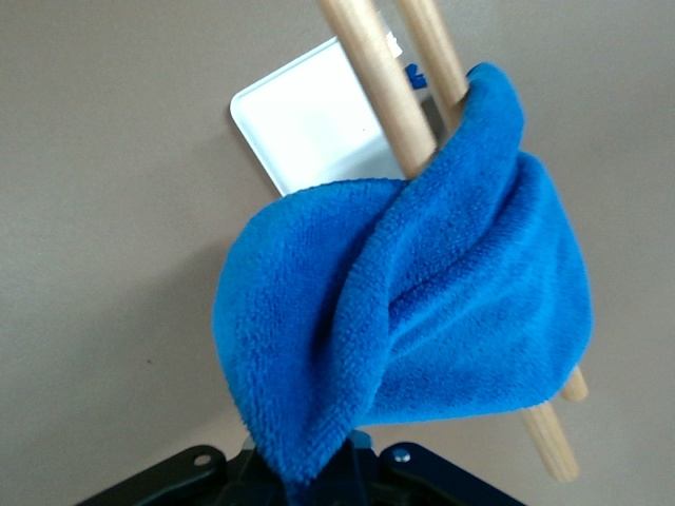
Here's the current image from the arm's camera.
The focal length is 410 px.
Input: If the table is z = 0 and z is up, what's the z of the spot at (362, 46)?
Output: approximately 13.5 cm
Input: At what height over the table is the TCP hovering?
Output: approximately 11.6 cm
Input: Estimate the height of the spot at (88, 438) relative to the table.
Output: approximately 0.0 cm
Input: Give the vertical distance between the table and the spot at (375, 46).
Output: approximately 13.6 cm
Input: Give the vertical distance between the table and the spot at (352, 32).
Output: approximately 13.4 cm
